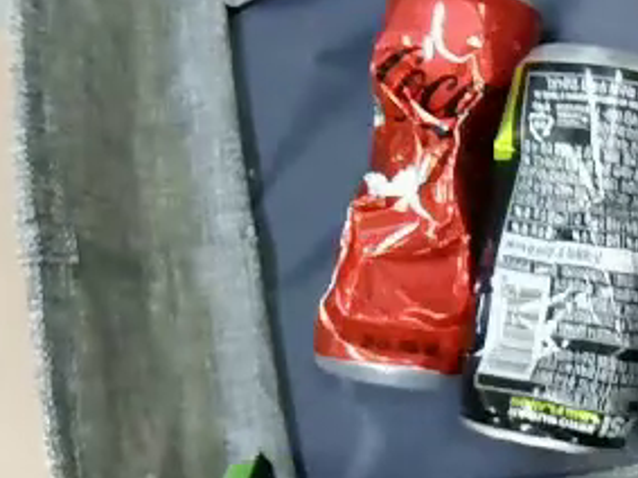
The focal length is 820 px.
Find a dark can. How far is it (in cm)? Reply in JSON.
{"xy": [594, 138], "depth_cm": 22.2}
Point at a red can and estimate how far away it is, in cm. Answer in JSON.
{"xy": [393, 323], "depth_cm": 23.4}
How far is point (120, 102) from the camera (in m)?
0.29
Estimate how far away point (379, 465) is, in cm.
28.8
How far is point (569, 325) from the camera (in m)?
0.22
